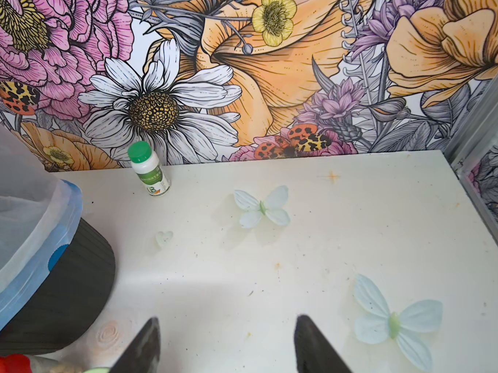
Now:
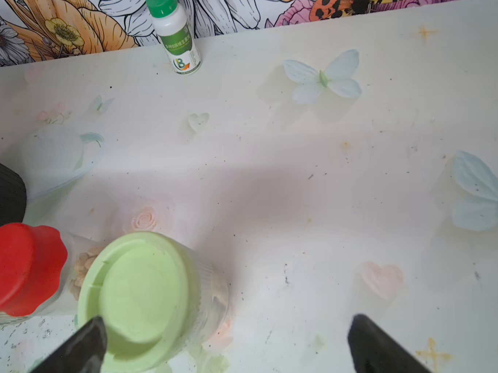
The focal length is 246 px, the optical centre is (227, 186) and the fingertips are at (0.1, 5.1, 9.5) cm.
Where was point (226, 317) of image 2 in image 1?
out of view
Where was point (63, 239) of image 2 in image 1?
[31, 366]
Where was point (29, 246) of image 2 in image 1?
out of view
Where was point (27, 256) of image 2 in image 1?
out of view
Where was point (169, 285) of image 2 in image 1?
out of view
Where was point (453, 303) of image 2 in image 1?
out of view
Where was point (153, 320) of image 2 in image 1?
out of view
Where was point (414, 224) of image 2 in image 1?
[328, 338]
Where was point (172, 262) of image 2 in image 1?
out of view
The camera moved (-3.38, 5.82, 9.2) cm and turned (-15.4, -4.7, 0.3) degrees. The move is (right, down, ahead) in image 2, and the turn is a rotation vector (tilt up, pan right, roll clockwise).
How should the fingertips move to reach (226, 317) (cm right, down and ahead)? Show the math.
In image 1: out of view, so can't triangulate
Estimated depth ≈ 26.3 cm
Right of the camera ≈ 0.0 cm
Down from the camera ≈ 13.1 cm
From the fingertips = (right, down, depth) - fingertips = (0.0, 13.1, 26.3) - (0.1, 5.1, 9.5) = (-0.1, 8.0, 16.8) cm
Would the fingertips close on that exact spot? no
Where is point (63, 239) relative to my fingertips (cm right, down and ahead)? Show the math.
In image 1: (31, 366)
Lens distortion: small, but non-square pixels can throw off triangulation
Estimated depth ≈ 22.2 cm
Right of the camera ≈ -14.8 cm
Down from the camera ≈ 4.5 cm
From the fingertips = (right, down, depth) - fingertips = (-14.8, 4.5, 22.2) - (0.1, 5.1, 9.5) = (-14.9, -0.6, 12.7) cm
Would the fingertips close on that exact spot? no
